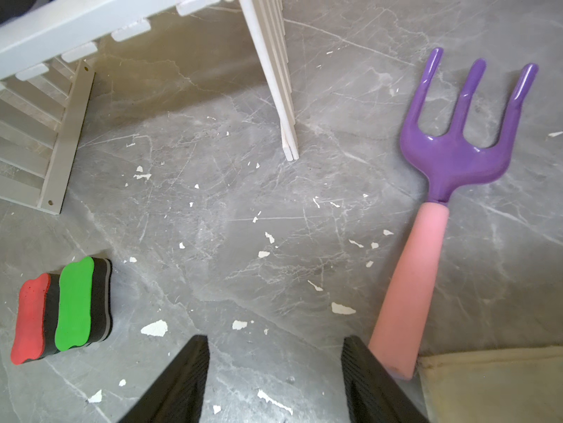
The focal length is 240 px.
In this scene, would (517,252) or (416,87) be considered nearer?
(517,252)

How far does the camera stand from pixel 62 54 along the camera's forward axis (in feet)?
0.361

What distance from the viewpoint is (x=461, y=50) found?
21.3cm

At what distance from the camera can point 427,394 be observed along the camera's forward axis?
0.145m

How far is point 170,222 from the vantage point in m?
0.227

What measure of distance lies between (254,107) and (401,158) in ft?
0.486

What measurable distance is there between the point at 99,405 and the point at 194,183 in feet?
0.636

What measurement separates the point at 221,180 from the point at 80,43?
135 mm

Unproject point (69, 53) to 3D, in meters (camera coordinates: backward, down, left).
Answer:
(-0.110, -0.071, 0.102)

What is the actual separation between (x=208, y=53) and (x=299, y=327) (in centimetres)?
30.5

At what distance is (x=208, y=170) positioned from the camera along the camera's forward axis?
23.6cm

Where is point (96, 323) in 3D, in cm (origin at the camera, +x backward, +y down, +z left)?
(-19.5, 8.9, 15.9)

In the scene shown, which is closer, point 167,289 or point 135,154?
point 167,289

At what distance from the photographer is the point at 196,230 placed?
217 millimetres

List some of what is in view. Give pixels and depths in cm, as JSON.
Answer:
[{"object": "red eraser", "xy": [32, 319], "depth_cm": 20.5}, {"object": "pink handle", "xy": [412, 293], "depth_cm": 14.9}, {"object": "green eraser", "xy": [73, 304], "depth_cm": 20.0}]

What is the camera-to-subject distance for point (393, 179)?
19.2 centimetres

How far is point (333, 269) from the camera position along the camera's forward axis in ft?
0.592

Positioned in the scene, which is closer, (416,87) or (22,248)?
(416,87)
